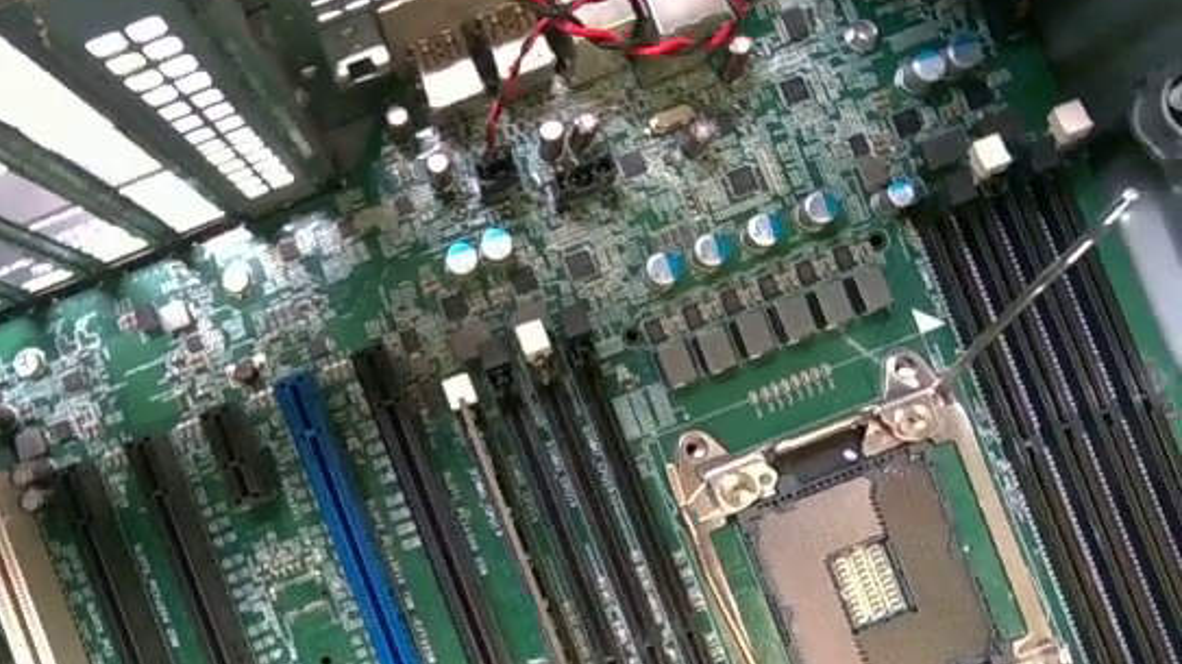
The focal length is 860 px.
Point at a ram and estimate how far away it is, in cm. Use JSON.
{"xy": [508, 530], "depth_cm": 21.5}
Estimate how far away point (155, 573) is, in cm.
22.1
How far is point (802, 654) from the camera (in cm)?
21.4
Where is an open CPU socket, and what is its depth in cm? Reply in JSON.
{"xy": [867, 584], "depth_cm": 21.6}
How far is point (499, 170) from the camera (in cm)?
20.4
